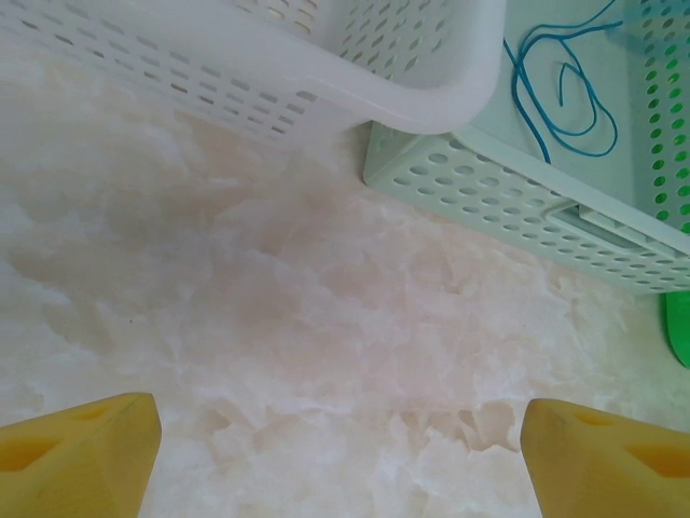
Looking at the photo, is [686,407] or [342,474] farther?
[686,407]

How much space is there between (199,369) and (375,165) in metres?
0.130

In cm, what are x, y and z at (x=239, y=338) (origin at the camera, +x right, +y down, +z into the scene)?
(-4.3, 3.4, 18.8)

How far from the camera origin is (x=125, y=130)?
188 mm

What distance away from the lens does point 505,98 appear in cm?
29.8

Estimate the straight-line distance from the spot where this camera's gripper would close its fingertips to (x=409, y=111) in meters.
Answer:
0.083

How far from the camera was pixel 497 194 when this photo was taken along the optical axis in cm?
20.1

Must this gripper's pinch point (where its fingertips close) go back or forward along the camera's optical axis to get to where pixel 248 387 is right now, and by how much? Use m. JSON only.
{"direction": "forward", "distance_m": 0.091}

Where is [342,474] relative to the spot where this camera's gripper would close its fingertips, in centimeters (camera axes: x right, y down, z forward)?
(0.1, 6.3, 10.0)

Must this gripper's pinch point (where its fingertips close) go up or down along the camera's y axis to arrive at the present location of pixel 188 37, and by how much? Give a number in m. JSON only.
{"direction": "up", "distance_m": 0.087}

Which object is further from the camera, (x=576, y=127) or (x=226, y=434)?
(x=576, y=127)

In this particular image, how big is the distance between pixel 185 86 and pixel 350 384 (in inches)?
5.85

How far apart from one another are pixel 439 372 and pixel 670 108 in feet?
0.956

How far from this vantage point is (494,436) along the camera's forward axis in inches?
9.16

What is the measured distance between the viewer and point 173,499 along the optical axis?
16.4 centimetres

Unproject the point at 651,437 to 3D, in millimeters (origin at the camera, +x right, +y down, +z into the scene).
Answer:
(54, 30, 72)

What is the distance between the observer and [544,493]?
0.086 metres

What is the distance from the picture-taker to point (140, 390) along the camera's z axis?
0.551ft

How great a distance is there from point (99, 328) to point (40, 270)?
0.032 m

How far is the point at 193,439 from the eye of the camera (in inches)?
6.75

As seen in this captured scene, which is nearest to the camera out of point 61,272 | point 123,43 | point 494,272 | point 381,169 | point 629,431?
point 629,431

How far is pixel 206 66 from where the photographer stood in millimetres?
139

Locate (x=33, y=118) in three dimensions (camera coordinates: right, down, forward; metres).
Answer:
(-0.126, -0.060, 0.174)

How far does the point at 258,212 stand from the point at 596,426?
164 mm

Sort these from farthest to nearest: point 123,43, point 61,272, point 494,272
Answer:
1. point 494,272
2. point 61,272
3. point 123,43

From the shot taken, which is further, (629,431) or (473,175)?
(473,175)

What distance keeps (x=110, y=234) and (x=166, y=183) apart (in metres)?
0.033
